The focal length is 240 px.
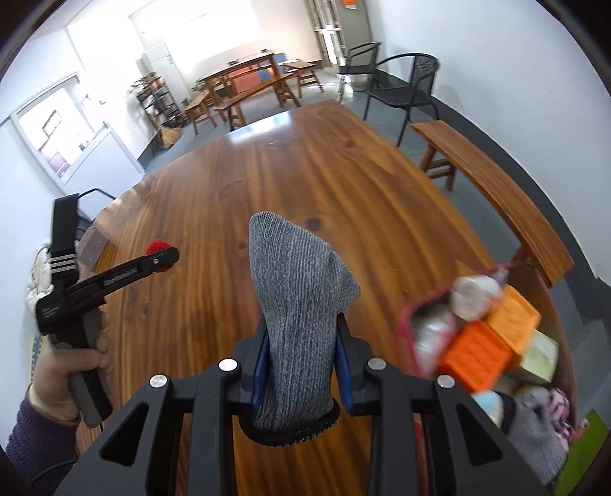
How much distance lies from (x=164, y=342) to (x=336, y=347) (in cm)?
30.1

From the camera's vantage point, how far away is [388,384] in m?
0.061

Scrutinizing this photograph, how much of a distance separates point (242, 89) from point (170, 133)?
1.480m

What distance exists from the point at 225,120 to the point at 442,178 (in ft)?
8.908

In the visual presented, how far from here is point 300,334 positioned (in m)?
0.080

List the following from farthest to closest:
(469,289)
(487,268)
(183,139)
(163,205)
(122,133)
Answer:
(183,139), (122,133), (163,205), (487,268), (469,289)

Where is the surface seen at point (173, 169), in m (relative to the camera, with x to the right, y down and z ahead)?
(-0.373, -0.269, 0.577)

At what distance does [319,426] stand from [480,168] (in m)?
1.062

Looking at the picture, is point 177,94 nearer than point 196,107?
No

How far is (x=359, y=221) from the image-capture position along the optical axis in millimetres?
315

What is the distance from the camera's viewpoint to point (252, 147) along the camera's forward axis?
51.2cm

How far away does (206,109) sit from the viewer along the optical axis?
2.589 metres

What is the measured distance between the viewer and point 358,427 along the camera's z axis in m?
0.183

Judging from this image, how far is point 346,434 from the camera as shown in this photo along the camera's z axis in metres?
0.181

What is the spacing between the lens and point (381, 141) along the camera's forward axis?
411 millimetres

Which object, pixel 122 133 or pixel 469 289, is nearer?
pixel 469 289

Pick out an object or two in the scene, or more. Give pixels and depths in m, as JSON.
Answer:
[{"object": "glossy brown wooden desk", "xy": [305, 172], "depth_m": 0.403}, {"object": "packed pink plastic basket", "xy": [406, 324], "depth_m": 0.176}]

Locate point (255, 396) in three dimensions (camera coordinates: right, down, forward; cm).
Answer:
(-1.4, 4.1, 6.2)
